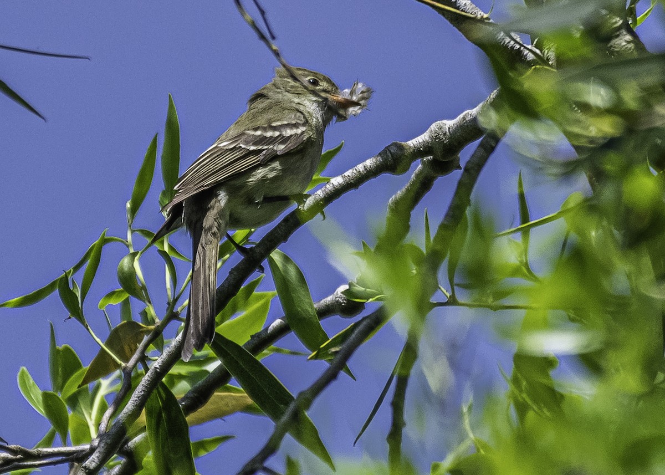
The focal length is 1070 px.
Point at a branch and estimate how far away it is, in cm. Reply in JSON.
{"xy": [272, 240], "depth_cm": 42.3}
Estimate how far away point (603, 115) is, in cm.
24.3
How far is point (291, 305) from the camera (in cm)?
43.0
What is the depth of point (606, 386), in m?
0.240
